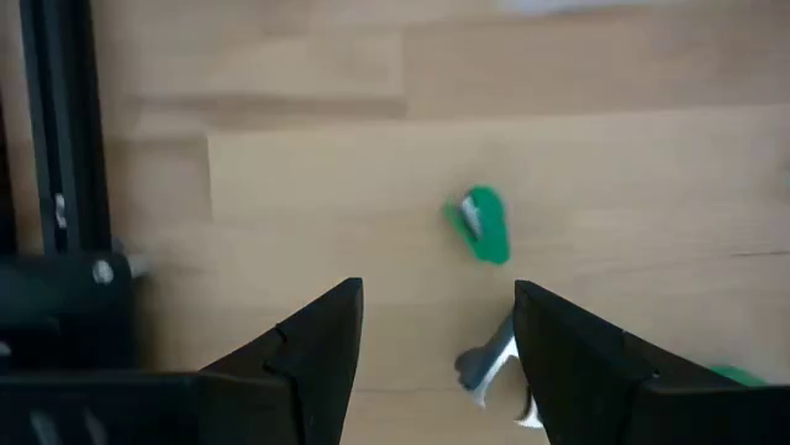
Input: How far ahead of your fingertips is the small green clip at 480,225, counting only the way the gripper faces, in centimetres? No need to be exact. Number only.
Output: 9
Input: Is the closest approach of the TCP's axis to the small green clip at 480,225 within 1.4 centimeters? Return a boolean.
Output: False
